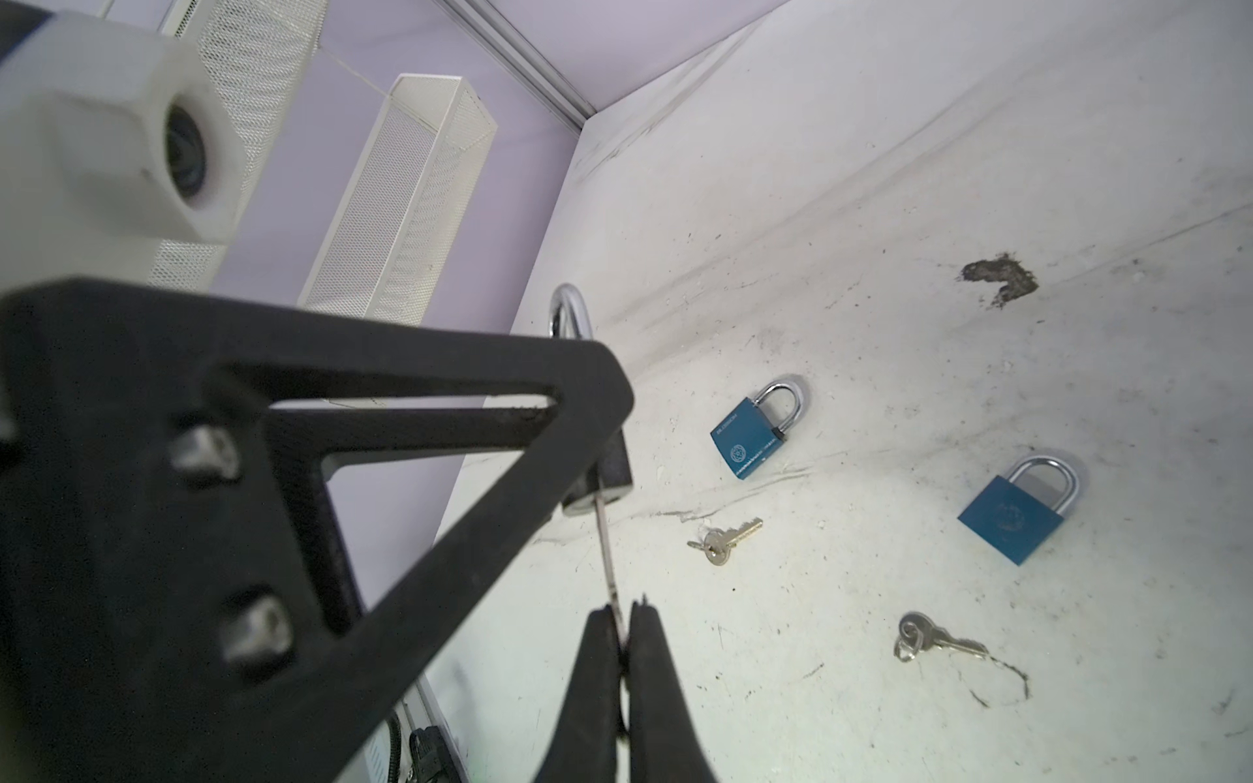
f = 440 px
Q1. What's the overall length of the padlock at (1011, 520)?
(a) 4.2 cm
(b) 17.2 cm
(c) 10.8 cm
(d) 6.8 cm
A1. (a) 4.2 cm

